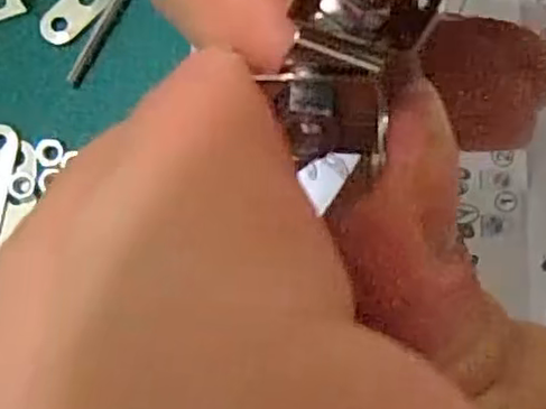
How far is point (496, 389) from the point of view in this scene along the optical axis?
7.0 cm

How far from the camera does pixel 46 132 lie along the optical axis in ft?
0.597

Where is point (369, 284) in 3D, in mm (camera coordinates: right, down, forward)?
(10, 8, 70)

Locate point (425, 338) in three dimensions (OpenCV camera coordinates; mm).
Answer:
(15, 13, 68)

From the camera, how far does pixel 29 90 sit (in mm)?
185

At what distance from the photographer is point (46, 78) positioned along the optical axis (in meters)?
0.186

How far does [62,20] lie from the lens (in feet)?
0.616

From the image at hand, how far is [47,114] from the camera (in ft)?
0.602

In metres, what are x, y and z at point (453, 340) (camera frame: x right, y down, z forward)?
(0.018, 0.013, 0.068)

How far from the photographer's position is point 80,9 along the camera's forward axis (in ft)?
0.618

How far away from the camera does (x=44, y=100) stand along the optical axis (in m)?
0.184

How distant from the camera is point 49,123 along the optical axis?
7.20 inches
